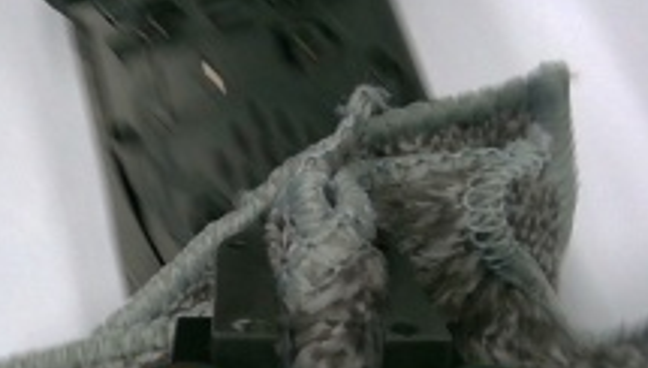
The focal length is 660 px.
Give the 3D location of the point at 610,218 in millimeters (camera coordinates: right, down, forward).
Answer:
(63, 8, 155)

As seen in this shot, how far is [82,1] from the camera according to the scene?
14.4 centimetres

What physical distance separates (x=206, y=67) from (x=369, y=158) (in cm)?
4.1

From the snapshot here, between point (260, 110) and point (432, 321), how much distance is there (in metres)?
0.05

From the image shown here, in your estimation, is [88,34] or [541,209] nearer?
[541,209]

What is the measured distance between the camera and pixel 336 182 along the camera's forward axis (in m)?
0.10

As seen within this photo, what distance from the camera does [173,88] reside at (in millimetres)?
132

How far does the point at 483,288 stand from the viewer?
0.10m

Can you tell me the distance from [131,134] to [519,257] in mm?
74

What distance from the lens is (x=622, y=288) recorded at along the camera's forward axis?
0.15 metres

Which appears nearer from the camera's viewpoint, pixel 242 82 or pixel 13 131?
pixel 242 82

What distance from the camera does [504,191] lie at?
0.10 metres

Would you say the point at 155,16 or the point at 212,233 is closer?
the point at 212,233

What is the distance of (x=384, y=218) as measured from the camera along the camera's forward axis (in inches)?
4.04

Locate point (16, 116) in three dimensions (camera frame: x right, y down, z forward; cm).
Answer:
(-8.4, -1.9, 17.2)

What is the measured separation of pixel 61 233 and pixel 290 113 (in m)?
0.07

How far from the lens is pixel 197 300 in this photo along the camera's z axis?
96mm
